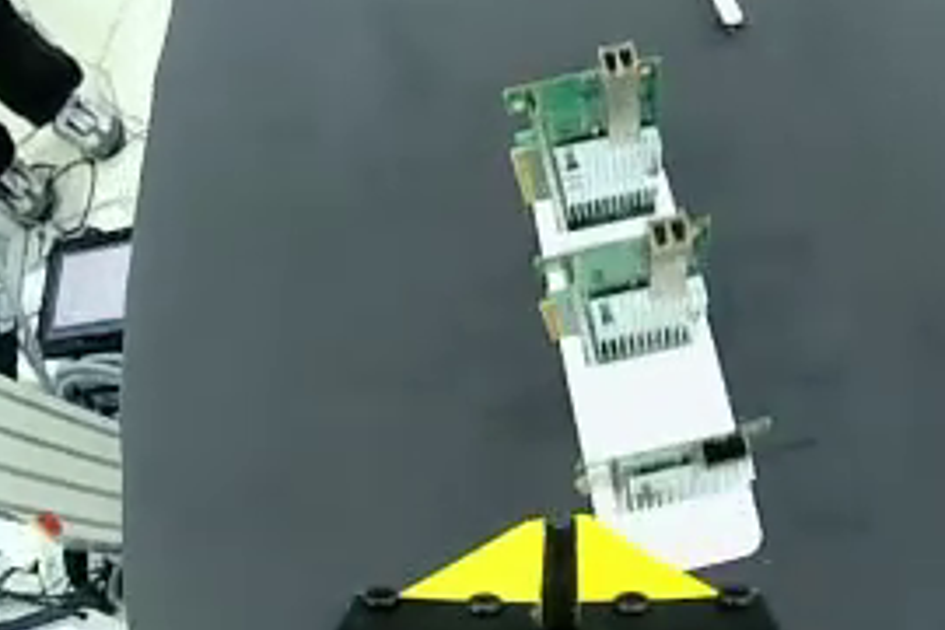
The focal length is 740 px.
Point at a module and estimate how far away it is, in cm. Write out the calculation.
Pixel: (582, 152)
Endpoints: (517, 144), (656, 129)
Size in pixels = √((656 - 517)² + (144 - 129)²) = 140 px
Physical size ≈ 6.3 cm
Depth = focal length × physical size / size in pixels = 740 × 6.3 / 140 = 33.3 cm
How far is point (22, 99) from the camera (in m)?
1.263
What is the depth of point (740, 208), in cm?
42.4
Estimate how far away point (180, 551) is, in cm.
36.6
